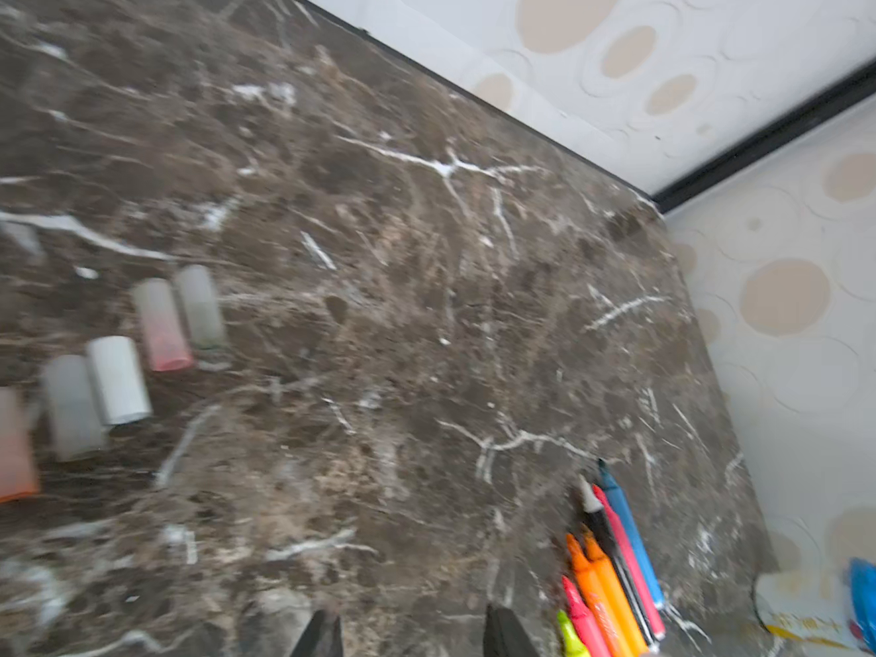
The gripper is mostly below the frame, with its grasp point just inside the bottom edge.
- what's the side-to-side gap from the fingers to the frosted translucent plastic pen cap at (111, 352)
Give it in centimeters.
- 12.0 centimeters left
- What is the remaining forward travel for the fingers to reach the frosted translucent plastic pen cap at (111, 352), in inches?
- 4.0 inches
